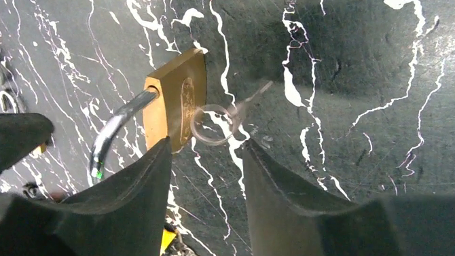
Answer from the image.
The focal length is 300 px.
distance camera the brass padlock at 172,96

around 16.6 cm

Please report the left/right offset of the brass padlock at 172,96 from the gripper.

1.9 cm to the left

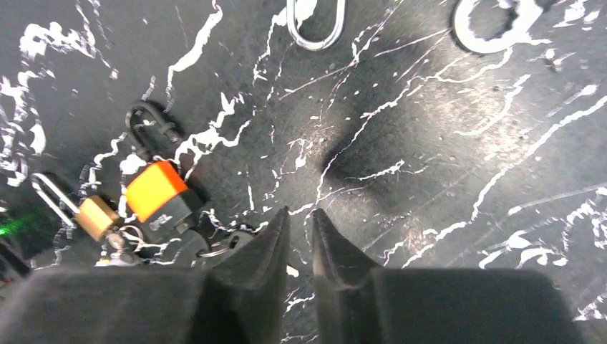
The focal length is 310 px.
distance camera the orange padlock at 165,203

around 20.2 cm

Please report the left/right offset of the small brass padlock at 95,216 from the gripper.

15.9 cm to the left

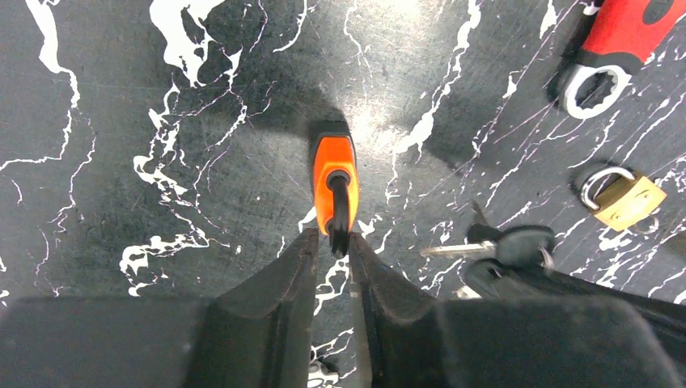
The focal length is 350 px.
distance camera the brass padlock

around 22.1 cm

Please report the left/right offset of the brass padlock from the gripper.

19.2 cm to the right

